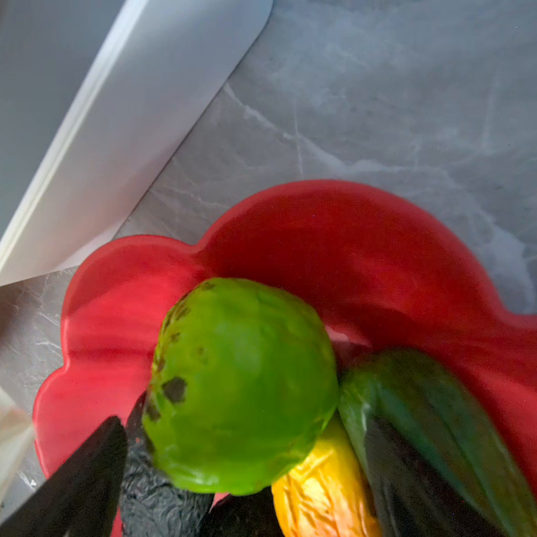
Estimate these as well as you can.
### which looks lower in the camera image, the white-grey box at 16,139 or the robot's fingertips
In the camera image, the robot's fingertips appear lower than the white-grey box at 16,139.

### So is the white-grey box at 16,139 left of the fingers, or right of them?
Left for the white-grey box at 16,139.

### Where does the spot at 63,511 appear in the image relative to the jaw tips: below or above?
In the image, the spot at 63,511 is below the jaw tips.

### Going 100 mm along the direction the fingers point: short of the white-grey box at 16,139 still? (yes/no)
No

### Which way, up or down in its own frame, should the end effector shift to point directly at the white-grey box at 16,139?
The gripper should go up.

